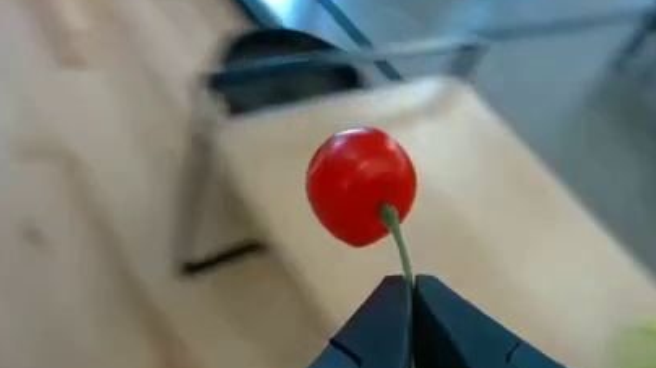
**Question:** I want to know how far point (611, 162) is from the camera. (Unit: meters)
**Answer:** 2.160 m.

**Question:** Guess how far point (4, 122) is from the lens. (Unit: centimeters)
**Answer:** 43.8 cm.

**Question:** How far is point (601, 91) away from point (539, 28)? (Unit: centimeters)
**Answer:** 51.3 cm.

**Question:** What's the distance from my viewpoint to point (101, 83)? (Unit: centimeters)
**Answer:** 49.5 cm.

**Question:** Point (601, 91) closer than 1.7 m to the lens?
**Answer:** No.

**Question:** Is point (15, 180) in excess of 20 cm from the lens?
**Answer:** Yes.

